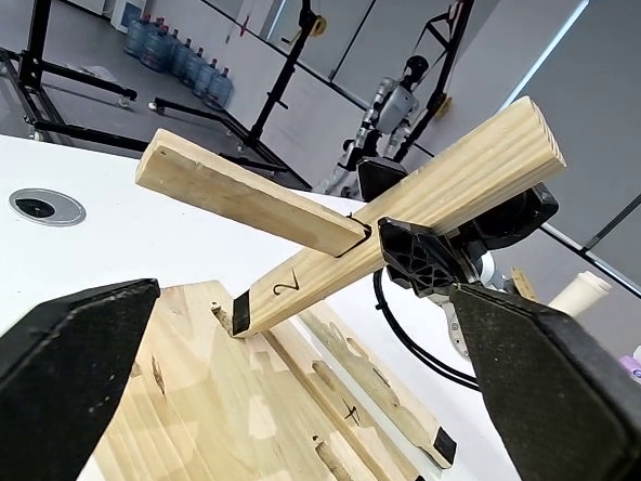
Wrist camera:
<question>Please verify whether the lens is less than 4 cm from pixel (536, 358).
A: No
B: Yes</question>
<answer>A</answer>
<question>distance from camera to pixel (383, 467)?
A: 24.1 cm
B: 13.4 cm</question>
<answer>A</answer>
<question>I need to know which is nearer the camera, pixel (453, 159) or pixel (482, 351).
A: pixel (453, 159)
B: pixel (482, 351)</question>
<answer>B</answer>
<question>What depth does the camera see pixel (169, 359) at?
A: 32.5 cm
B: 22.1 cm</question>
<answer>B</answer>
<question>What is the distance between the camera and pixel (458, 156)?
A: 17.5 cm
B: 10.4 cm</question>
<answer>A</answer>
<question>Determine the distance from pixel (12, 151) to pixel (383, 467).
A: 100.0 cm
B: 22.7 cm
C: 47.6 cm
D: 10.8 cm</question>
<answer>C</answer>
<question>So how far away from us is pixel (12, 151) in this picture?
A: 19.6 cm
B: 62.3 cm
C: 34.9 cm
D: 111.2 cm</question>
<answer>C</answer>
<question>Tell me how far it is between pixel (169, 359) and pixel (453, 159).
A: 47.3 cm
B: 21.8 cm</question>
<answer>B</answer>
